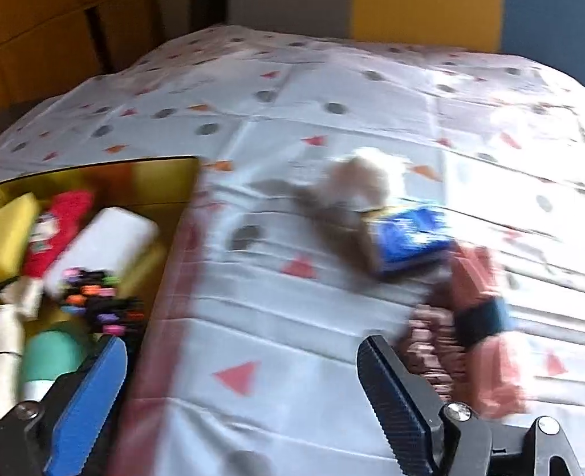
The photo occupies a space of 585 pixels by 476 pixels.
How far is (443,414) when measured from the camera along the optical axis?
71mm

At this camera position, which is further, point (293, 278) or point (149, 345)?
point (293, 278)

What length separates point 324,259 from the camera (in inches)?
10.73

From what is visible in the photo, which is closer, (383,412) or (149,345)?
(383,412)

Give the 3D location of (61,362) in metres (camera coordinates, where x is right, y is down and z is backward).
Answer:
(-0.142, 0.079, -0.174)

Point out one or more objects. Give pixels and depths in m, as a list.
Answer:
- tablecloth (301,415): 0.191 m

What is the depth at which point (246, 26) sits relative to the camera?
2.874 ft

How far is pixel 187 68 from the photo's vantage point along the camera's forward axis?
55.3cm

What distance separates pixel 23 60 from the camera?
724 mm

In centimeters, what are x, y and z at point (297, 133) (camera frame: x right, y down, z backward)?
(0.8, -12.2, -40.2)

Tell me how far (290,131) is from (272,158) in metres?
0.06

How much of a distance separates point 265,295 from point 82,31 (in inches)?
47.39

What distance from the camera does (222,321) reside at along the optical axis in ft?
0.77

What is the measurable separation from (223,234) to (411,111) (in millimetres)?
338

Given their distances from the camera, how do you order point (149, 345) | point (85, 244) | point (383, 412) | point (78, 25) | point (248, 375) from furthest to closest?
point (78, 25) > point (85, 244) > point (248, 375) > point (149, 345) > point (383, 412)

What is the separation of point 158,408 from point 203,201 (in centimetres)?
15.9

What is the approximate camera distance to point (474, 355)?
0.19m

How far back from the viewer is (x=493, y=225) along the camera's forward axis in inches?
11.84
